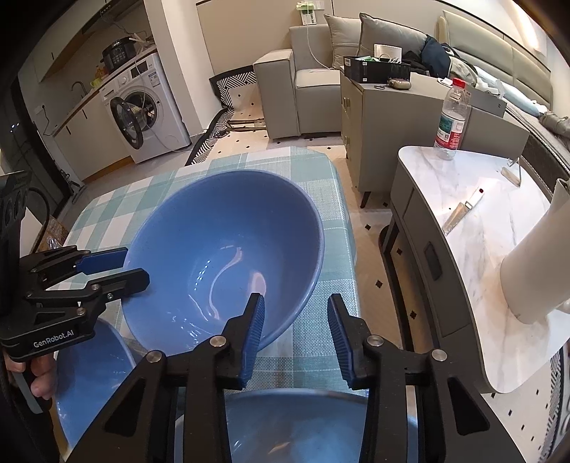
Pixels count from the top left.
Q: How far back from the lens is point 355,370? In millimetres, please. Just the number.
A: 65
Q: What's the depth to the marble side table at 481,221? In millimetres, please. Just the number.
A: 318
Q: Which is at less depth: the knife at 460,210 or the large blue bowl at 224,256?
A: large blue bowl
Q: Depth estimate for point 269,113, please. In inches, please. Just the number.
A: 40.7
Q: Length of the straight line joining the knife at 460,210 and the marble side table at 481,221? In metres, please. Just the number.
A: 0.059
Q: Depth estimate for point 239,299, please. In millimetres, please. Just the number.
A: 191
